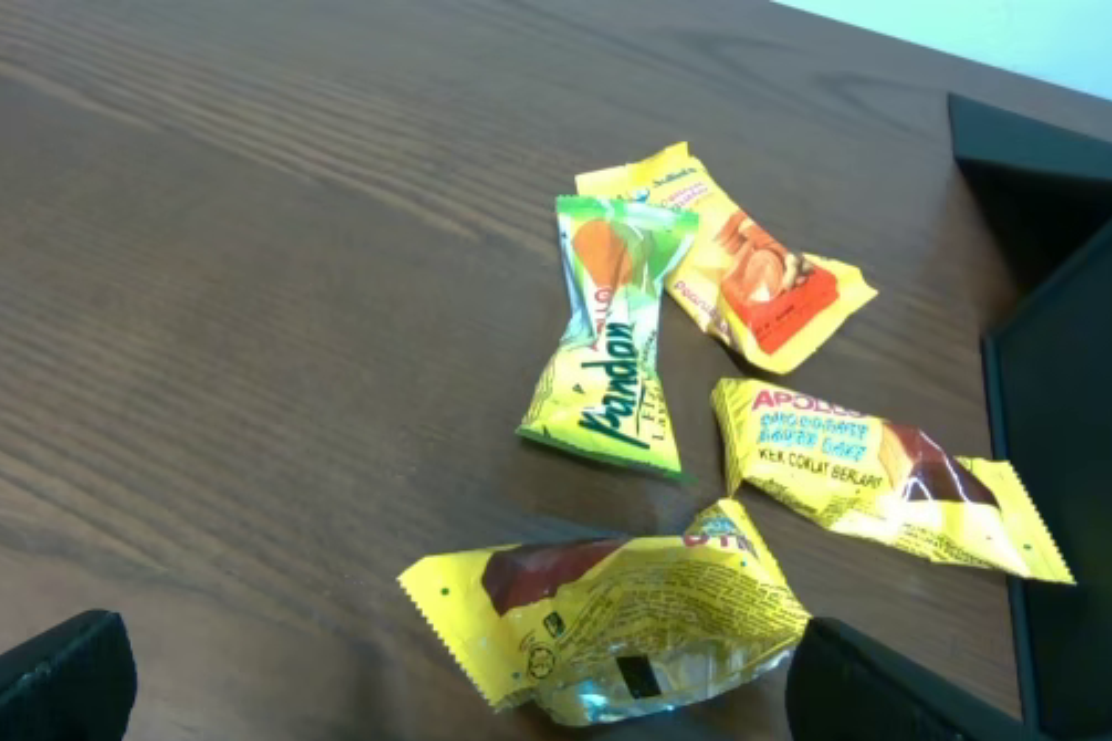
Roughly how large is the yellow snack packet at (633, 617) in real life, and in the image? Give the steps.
Real size ≈ 8.9 cm
Edges: (452, 651), (788, 588)
Size in the image = sqrt((788 - 452)^2 + (651 - 588)^2) = 342 px
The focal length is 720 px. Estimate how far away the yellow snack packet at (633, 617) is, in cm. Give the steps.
Distance from the camera = focal length * real size / size in the image = 720 * 8.9 / 342 = 18.7 cm
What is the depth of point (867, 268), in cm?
33.6
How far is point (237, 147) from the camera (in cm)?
33.0
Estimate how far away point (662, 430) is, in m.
0.239
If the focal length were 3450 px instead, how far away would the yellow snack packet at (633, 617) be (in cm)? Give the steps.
Distance from the camera = focal length * real size / size in the image = 3450 * 8.9 / 342 = 89.8 cm
